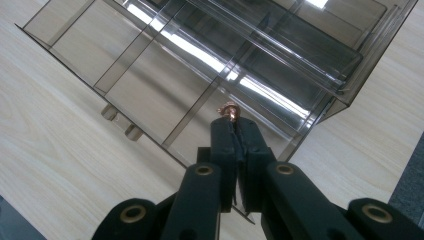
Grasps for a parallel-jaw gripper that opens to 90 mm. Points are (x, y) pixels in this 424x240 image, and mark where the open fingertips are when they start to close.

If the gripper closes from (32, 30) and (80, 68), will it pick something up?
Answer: Yes

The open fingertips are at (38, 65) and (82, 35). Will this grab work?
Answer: Yes

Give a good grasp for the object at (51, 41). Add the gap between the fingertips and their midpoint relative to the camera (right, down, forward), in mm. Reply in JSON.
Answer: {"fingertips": [[46, 63], [77, 35]], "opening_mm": 48, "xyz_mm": [-174, -82, 252]}

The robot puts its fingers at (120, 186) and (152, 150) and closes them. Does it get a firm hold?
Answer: No

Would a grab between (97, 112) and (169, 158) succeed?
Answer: Yes

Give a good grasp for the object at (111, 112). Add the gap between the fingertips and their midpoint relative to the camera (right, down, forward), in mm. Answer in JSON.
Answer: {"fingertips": [[121, 145], [148, 115]], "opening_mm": 33, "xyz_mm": [-64, 8, 183]}

